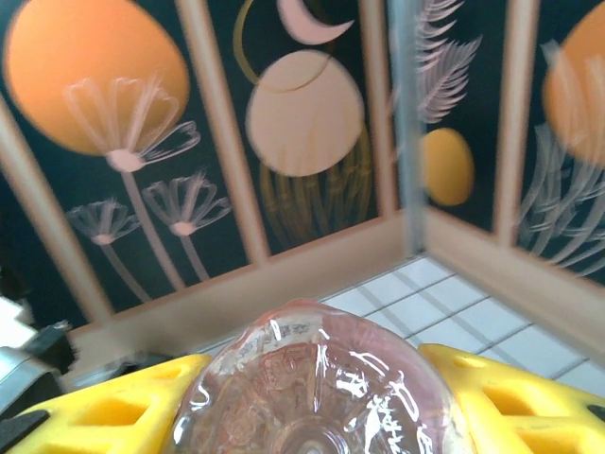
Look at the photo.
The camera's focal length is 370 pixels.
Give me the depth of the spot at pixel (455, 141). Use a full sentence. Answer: The distance from the camera to the spot at pixel (455, 141) is 78.1 cm.
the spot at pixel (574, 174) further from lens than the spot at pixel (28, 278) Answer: No
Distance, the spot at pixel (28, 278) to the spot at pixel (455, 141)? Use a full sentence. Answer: Taking depth into account, the spot at pixel (28, 278) and the spot at pixel (455, 141) are 87.8 cm apart.
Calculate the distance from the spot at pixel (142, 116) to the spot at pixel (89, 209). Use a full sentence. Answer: The spot at pixel (89, 209) lies at a distance from the spot at pixel (142, 116) of about 19.7 cm.
